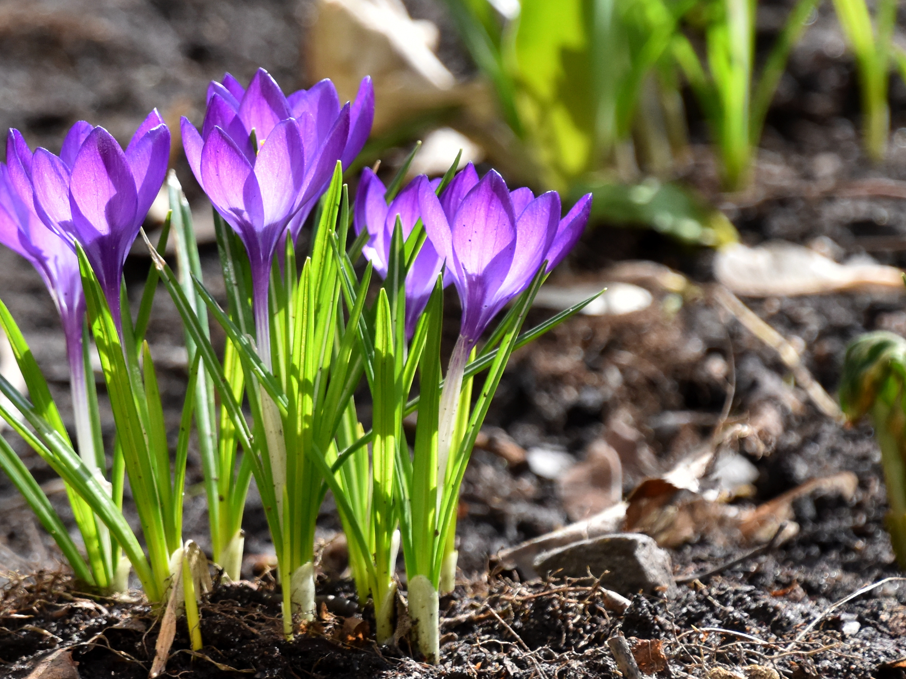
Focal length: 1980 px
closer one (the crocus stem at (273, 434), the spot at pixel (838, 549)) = The crocus stem at (273, 434).
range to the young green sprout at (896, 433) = 0.442 metres.
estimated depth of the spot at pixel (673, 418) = 0.556 metres.
